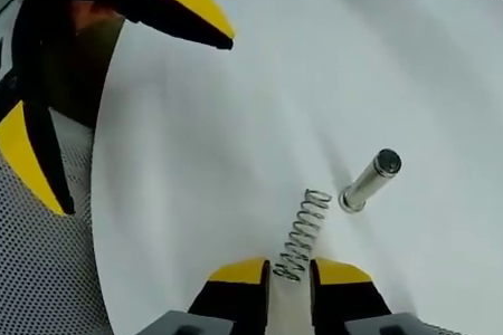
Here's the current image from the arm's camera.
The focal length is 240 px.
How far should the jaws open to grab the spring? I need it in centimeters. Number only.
1.6
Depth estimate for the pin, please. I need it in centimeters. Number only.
9.7
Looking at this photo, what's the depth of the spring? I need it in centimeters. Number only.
13.1
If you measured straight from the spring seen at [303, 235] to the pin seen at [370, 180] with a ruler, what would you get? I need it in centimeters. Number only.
5.5
